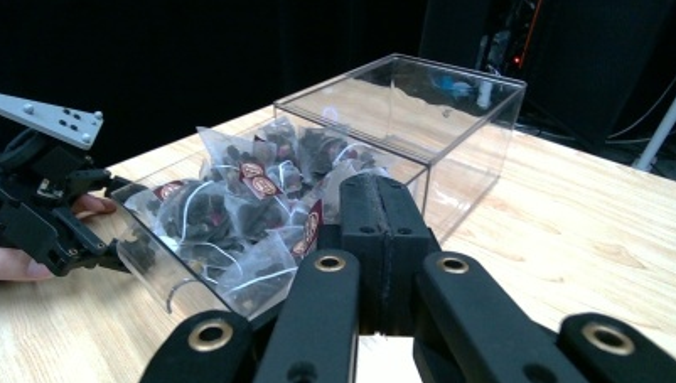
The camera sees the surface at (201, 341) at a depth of 57 mm.
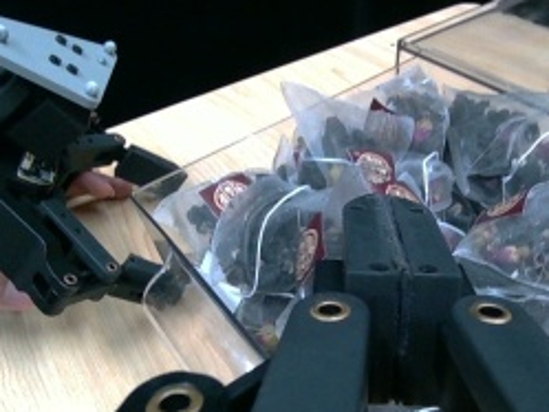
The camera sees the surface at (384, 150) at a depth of 190 mm.
